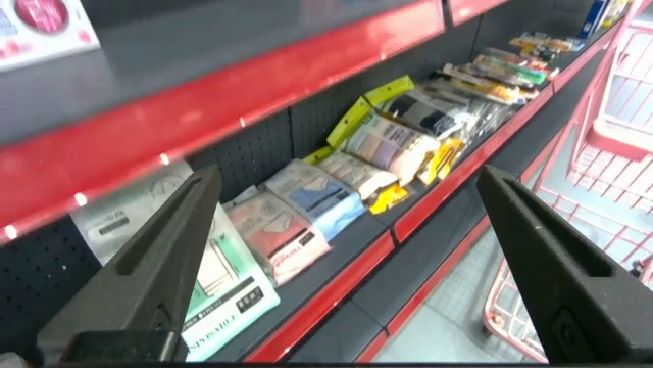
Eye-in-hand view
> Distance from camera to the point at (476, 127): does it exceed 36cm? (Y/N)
Y
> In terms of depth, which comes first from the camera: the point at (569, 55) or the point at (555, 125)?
The point at (569, 55) is in front.
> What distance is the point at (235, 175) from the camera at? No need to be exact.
Around 72cm.
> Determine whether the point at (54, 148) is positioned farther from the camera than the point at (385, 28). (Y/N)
N
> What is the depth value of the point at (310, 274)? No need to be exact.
59cm from the camera.
